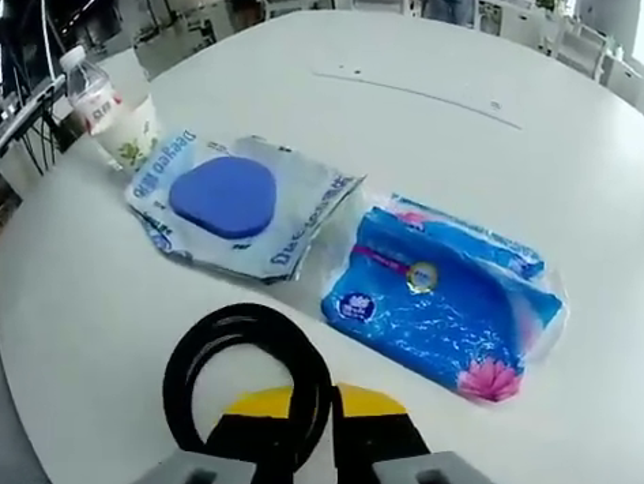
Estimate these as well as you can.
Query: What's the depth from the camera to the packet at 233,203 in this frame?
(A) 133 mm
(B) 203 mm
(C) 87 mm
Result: B
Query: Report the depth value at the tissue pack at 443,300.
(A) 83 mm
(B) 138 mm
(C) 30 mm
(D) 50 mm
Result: B
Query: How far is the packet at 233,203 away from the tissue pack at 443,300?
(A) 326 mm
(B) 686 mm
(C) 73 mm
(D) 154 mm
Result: D
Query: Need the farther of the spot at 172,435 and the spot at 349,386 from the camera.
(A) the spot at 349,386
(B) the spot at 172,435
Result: B
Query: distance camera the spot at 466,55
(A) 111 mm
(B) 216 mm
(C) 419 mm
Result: C
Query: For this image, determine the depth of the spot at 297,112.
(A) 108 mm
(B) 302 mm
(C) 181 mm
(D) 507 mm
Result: B
